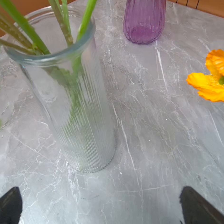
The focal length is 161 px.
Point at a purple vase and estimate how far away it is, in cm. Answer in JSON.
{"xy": [145, 1], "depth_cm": 36.2}
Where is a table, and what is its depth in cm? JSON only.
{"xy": [162, 149], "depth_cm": 26.1}
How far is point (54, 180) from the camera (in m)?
0.25
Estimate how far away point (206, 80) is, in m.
0.19
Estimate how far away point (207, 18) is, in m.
0.47
